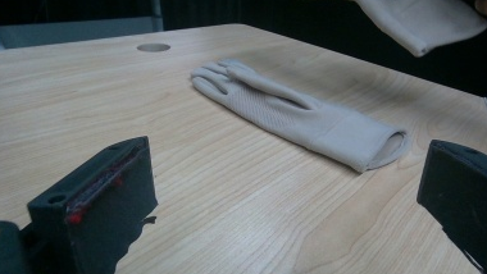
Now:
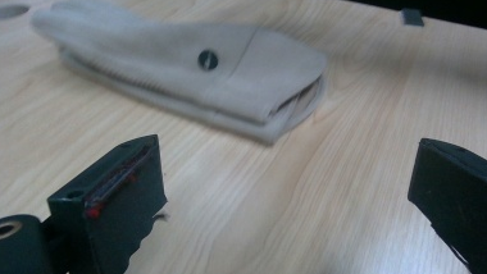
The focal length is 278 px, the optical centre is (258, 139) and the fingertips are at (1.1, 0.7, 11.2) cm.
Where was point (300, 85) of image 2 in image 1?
[386, 133]
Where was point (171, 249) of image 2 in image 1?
[269, 231]
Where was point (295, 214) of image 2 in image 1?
[379, 233]
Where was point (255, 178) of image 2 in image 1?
[344, 198]
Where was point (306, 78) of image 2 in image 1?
[392, 128]
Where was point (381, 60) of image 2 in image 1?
[465, 133]
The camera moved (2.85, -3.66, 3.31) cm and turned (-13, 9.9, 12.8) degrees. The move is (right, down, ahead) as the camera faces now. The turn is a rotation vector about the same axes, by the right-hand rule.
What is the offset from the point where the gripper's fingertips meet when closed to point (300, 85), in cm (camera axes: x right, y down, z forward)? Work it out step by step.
Same point in image 1: (386, 133)
Lens distortion: small
Corrected for the turn = (386, 133) rotated by (13, -9.9, -12.8) degrees = (324, 48)
Shift in y = 48 − 85 = -37 px
Pixels from centre = 48 − 139 = -91 px
Depth = (focal length × move down − pixels from centre × move ahead) ÷ shift = (278 × (-3.66) − (-91) × 3.31) ÷ (-37) = (-1017.48 − (-301.21)) ÷ (-37) = -716.27 ÷ (-37) = 19.4 cm
Right of the camera = (x − centre x) × depth ÷ focal length = (300 − 258) × 19.4 ÷ 278 = 2.9 cm
Down from the camera = (y − centre y) × depth ÷ focal length = (85 − 139) × 19.4 ÷ 278 = -3.8 cm
From the fingertips = (right, down, depth) − fingertips = (2.9, -3.8, 19.4) − (1.1, 0.7, 11.2) = (1.8, -4.5, 8.2) cm
Between the fingers? no
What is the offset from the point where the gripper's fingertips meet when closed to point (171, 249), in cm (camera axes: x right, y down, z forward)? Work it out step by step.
Same point in image 1: (269, 231)
Lens distortion: small
Corrected for the turn = (269, 231) rotated by (13, -9.9, -12.8) degrees = (234, 166)
Shift in y = 166 − 249 = -83 px
Pixels from centre = 166 − 139 = 27 px
Depth = (focal length × move down − pixels from centre × move ahead) ÷ shift = (278 × (-3.66) − 27 × 3.31) ÷ (-83) = (-1017.48 − 89.37) ÷ (-83) = -1106.85 ÷ (-83) = 13.3 cm
Right of the camera = (x − centre x) × depth ÷ focal length = (171 − 258) × 13.3 ÷ 278 = -4.2 cm
Down from the camera = (y − centre y) × depth ÷ focal length = (249 − 139) × 13.3 ÷ 278 = 5.3 cm
From the fingertips = (right, down, depth) − fingertips = (-4.2, 5.3, 13.3) − (1.1, 0.7, 11.2) = (-5.3, 4.6, 2.1) cm
Between the fingers? no
